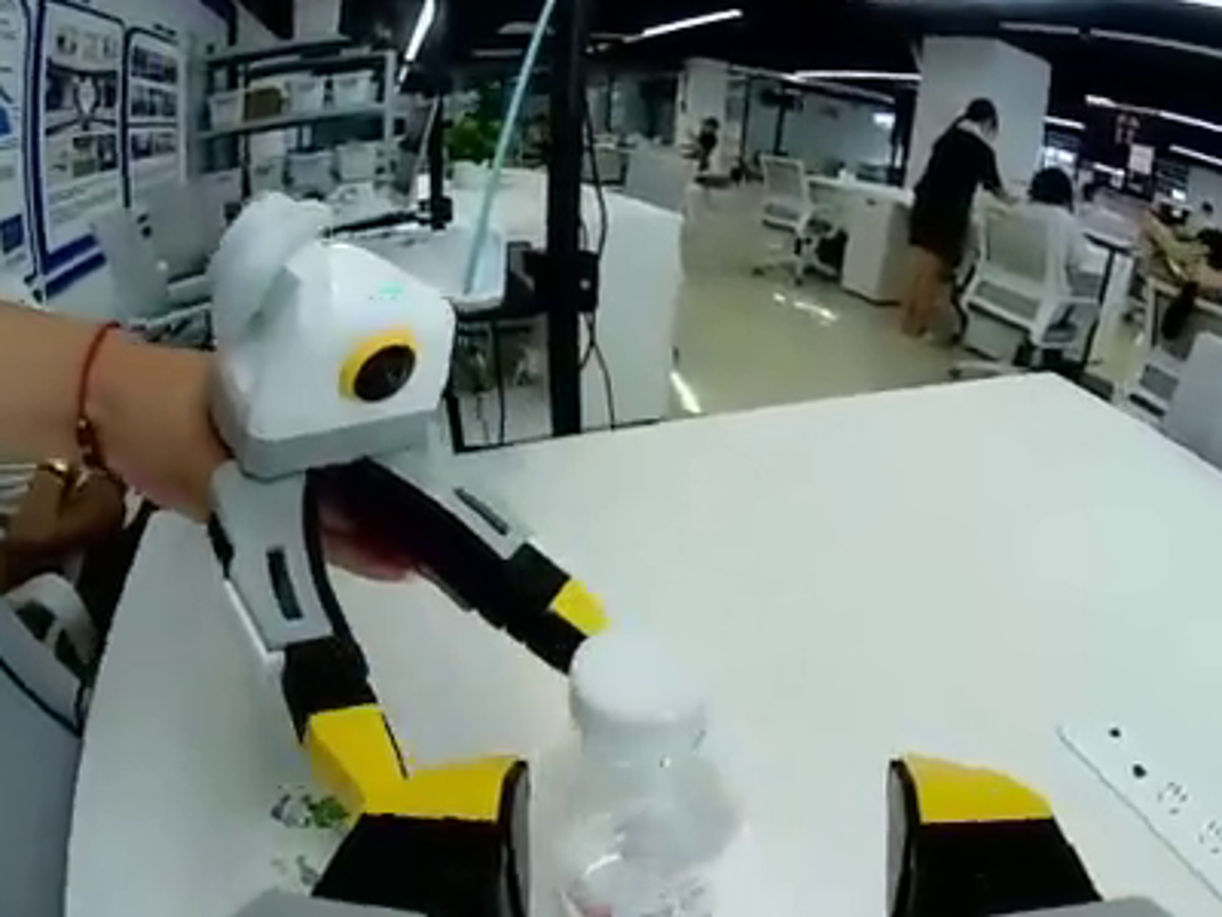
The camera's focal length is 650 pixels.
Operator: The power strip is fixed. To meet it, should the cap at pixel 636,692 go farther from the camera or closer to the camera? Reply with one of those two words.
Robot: farther
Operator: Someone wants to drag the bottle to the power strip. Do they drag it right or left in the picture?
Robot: right
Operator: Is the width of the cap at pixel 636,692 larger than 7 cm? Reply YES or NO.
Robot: NO
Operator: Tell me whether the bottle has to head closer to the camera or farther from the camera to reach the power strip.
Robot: farther
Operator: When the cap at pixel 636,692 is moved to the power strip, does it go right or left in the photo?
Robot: right
